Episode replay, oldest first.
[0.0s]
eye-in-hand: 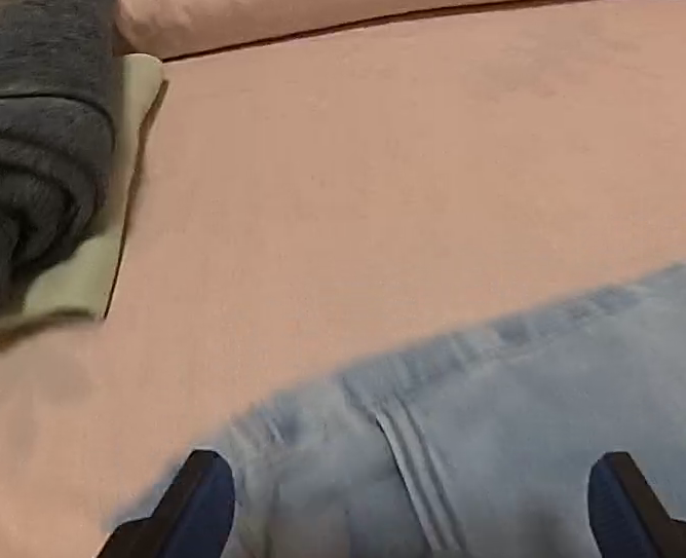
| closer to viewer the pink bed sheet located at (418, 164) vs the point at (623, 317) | the point at (623, 317) |
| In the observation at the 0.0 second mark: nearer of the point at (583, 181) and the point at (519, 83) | the point at (583, 181) |
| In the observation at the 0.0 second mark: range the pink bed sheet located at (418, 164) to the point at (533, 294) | 8.3 centimeters |
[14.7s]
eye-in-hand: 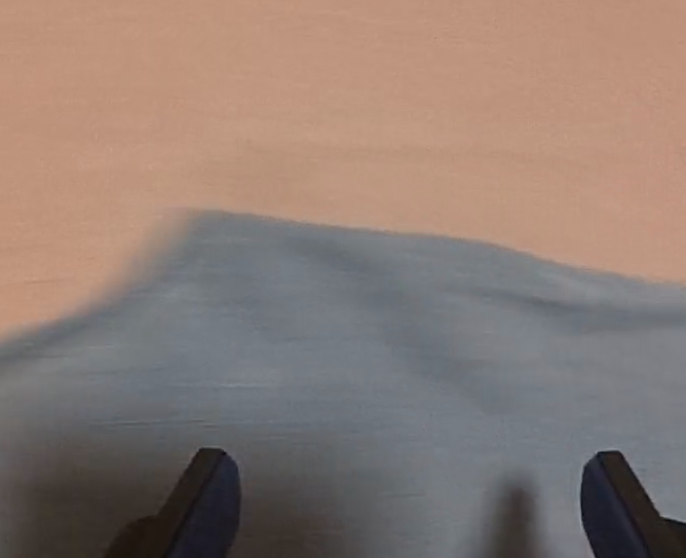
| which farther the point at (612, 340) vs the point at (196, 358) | the point at (612, 340) |
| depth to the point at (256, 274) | 15.7 centimeters |
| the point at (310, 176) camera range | 18.3 centimeters |
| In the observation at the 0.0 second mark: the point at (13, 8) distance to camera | 22.3 centimeters |
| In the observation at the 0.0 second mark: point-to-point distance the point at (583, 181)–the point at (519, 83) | 7.7 centimeters |
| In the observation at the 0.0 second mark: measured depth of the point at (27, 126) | 19.8 centimeters |
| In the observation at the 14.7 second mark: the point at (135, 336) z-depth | 14.0 centimeters |
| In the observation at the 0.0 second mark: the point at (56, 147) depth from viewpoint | 20.5 centimeters |
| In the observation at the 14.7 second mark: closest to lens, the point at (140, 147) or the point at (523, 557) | the point at (523, 557) |
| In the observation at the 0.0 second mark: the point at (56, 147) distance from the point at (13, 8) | 7.9 centimeters |
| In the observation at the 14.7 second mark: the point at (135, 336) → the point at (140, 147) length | 6.5 centimeters |
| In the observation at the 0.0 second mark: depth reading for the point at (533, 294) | 20.6 centimeters |
